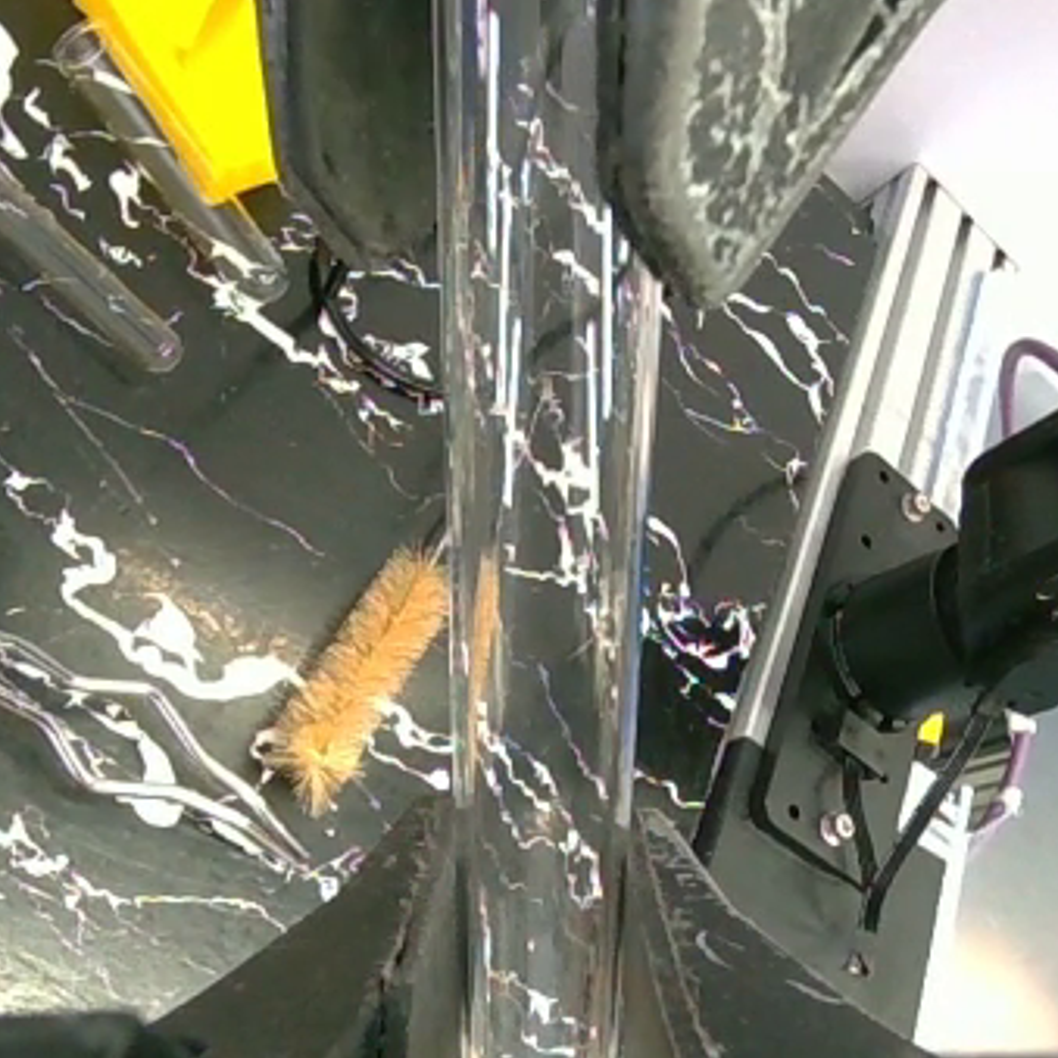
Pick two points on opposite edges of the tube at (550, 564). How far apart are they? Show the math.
True span ~ 1.6 cm
Opposite edges: (455, 567), (639, 563)
Span in the image = sqrt((639 - 455)**2 + (567 - 563)**2) = 184 px
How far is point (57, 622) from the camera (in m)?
0.35
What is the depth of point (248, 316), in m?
0.41
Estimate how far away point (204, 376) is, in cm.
39.3
